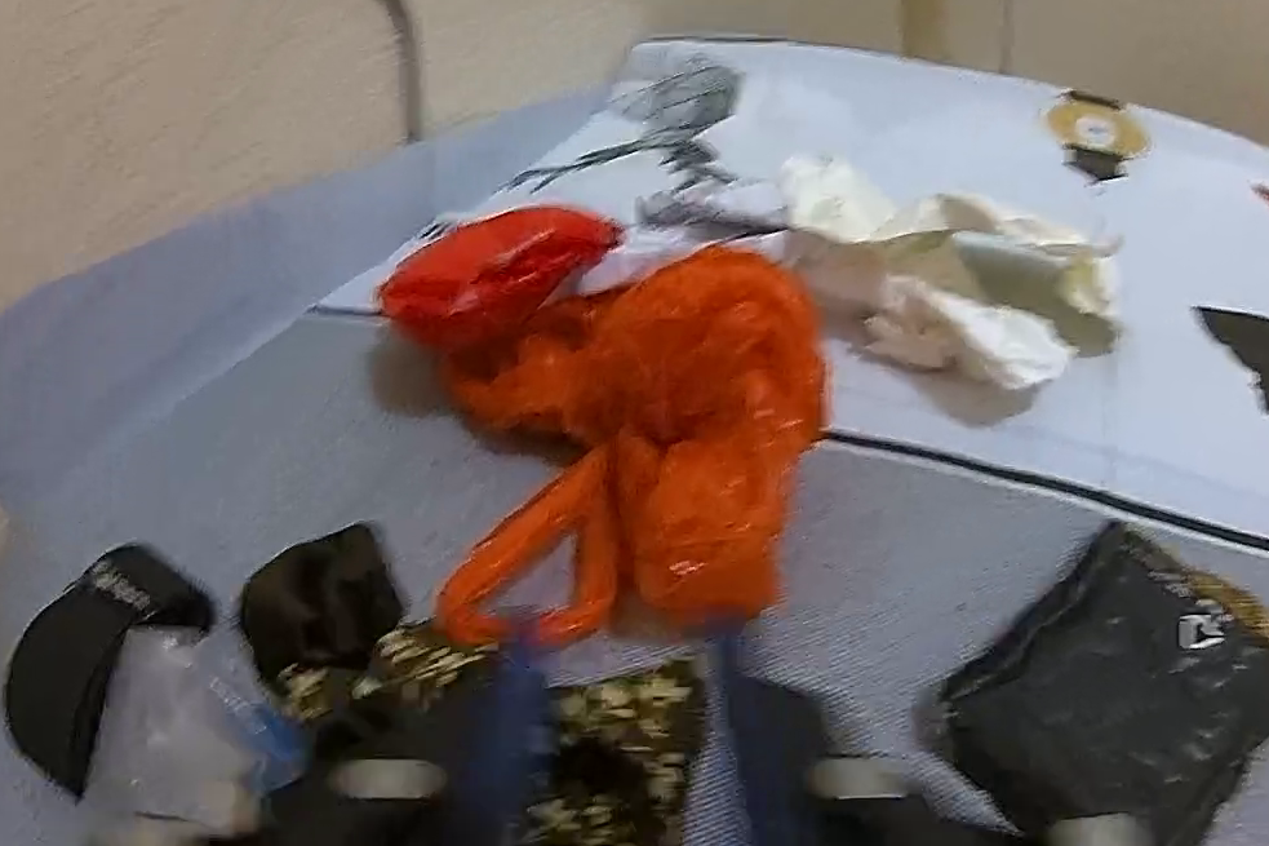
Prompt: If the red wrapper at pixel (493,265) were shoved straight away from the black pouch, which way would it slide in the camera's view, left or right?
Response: left

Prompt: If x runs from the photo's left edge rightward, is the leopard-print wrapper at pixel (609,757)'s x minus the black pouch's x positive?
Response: no

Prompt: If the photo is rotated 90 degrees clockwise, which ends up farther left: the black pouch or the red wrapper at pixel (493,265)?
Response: the black pouch

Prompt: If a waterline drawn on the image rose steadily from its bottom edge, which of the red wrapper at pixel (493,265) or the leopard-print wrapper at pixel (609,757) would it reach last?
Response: the red wrapper

